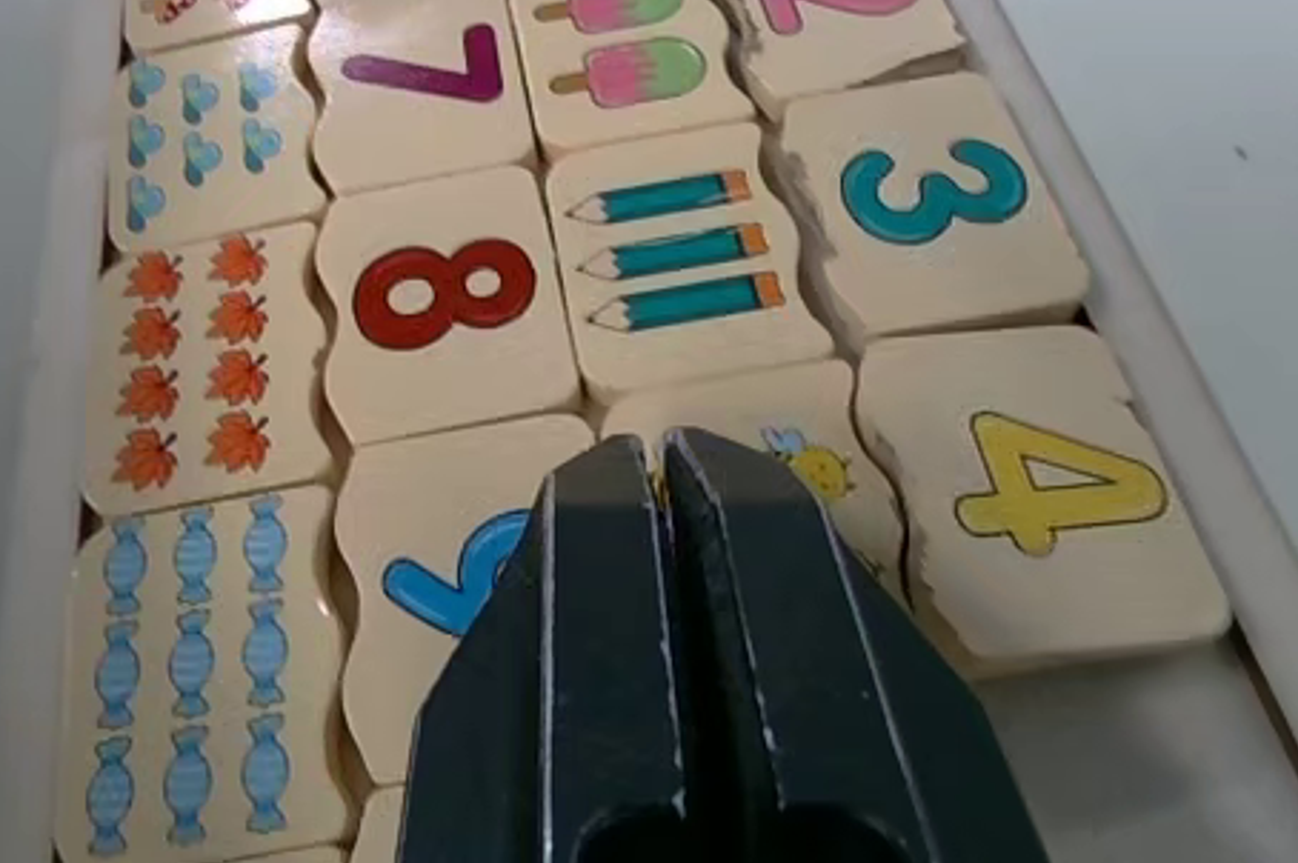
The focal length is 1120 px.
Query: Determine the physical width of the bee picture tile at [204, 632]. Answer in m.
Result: Around 0.028 m, I'd say.
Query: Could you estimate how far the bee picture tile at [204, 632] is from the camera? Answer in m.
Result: The depth is 0.112 m.
